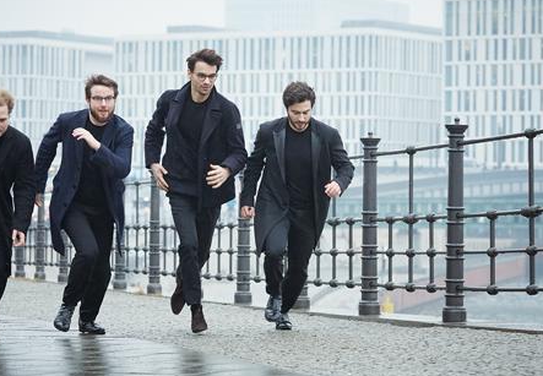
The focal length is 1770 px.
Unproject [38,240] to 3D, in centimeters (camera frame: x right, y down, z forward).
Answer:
(-345, 78, 2617)

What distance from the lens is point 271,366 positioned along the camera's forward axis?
897 centimetres

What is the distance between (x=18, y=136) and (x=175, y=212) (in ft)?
3.70

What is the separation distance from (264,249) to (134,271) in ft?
31.5

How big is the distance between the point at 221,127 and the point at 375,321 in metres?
2.57

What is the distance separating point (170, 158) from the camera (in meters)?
11.5

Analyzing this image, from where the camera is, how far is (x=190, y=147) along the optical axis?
37.7ft

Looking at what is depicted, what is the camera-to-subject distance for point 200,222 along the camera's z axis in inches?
458

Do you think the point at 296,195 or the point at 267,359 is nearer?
the point at 267,359

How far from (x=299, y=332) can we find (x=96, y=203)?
1.68 meters

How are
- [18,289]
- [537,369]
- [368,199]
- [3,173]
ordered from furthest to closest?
[18,289], [368,199], [3,173], [537,369]

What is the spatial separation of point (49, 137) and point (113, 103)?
19.4 inches

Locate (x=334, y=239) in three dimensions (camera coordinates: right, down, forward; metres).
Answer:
(0.56, 0.46, 15.80)

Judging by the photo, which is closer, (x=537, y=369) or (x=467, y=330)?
(x=537, y=369)

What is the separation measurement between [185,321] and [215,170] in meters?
2.27

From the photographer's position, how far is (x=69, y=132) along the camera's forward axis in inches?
441

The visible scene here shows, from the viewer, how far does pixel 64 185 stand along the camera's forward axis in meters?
11.2

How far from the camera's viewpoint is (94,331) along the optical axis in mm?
11439

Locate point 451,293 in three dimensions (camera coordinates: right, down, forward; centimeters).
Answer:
(131, 77, 1291)

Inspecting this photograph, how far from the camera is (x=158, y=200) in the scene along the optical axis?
65.8 feet

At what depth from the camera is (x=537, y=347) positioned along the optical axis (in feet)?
32.8

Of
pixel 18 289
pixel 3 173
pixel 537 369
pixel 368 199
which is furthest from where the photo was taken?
pixel 18 289

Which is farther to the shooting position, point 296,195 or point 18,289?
point 18,289
